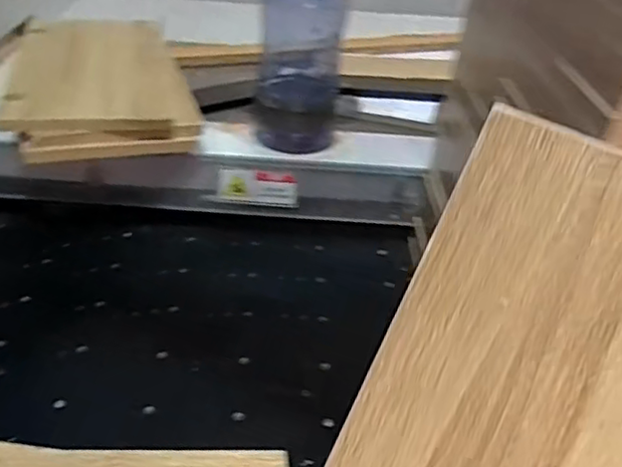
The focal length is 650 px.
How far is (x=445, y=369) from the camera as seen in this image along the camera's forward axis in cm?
25.1

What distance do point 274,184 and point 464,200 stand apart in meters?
0.595

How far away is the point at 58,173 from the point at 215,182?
7.83 inches

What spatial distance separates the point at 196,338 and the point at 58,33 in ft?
1.795

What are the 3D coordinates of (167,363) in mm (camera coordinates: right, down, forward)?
(-148, 134, 649)

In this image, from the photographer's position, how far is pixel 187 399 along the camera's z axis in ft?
1.995

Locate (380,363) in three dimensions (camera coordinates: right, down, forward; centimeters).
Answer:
(2.7, 5.3, 26.3)

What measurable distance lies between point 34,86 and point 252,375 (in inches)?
18.23

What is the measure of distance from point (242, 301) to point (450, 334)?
0.518 m

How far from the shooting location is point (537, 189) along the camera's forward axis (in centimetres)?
23.2

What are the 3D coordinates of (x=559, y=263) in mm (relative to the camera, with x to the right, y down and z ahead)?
(84, 11, 230)

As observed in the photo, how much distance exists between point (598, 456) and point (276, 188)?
0.629 metres

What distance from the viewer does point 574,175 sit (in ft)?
0.742

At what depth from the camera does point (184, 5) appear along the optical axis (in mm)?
1580

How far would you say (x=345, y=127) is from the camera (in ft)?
3.037

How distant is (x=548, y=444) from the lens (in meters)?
0.236

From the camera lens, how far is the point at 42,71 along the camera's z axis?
844 millimetres

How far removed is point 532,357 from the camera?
0.775 ft
